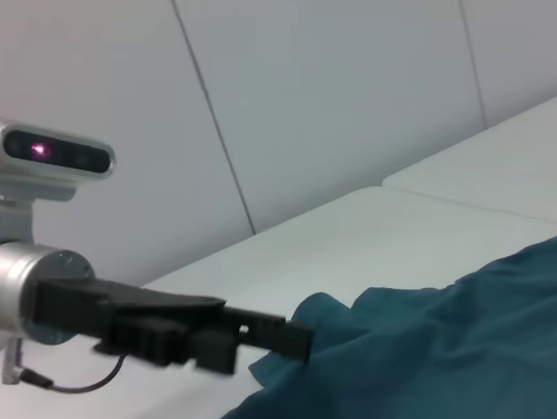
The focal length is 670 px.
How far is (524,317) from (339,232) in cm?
34.1

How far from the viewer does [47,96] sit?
0.79 metres

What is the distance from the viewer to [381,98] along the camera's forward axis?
0.93 m

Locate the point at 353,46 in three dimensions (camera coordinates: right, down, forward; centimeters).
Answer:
(10.0, -21.8, 89.7)

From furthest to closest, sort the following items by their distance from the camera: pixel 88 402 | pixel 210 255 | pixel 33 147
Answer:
pixel 210 255 → pixel 88 402 → pixel 33 147

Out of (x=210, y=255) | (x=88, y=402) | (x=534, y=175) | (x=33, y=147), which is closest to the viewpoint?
(x=33, y=147)

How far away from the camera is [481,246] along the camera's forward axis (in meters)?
0.61

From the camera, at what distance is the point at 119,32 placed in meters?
0.80

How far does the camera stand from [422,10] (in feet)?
3.01

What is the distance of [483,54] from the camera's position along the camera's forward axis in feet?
3.17

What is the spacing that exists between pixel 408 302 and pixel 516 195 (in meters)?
0.24

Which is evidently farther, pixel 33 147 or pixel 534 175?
pixel 534 175

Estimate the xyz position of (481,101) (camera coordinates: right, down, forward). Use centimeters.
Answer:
(29.7, -15.8, 98.4)

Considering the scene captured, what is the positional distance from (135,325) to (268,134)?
22.03 inches

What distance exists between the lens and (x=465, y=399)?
39.1cm

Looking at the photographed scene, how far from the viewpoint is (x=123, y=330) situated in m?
0.36

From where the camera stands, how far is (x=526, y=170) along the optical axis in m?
0.75

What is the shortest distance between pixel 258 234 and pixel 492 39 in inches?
17.44

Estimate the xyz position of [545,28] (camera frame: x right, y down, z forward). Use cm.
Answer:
(39.1, -26.5, 98.8)

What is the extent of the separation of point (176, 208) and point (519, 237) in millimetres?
442

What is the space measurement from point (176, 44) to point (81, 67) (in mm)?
115

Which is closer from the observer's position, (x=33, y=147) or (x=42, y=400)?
(x=33, y=147)

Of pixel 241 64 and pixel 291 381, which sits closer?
pixel 291 381
